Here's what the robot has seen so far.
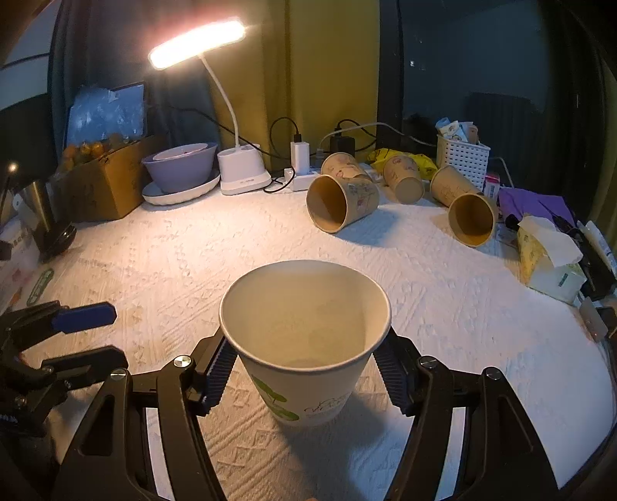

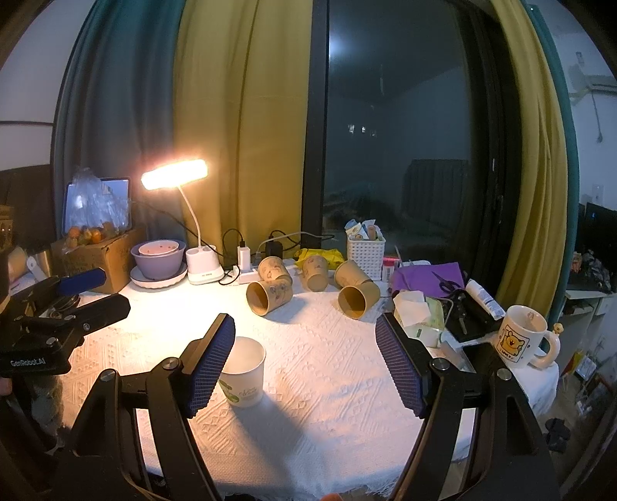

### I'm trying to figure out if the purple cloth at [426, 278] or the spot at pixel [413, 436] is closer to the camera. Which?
the spot at pixel [413, 436]

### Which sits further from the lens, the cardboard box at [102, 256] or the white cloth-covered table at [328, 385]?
the cardboard box

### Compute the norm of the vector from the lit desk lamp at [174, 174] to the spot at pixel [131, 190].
about 27.9 centimetres

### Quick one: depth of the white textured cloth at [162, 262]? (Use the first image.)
about 25.3 centimetres

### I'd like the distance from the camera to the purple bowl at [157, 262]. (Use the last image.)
about 51.6 centimetres

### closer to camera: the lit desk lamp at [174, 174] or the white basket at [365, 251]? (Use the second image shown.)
the lit desk lamp

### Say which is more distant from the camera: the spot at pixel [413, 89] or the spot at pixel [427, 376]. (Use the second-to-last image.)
the spot at pixel [413, 89]

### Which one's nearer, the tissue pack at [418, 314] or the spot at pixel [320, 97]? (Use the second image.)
the tissue pack at [418, 314]

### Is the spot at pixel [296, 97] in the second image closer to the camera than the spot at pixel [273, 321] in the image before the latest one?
no

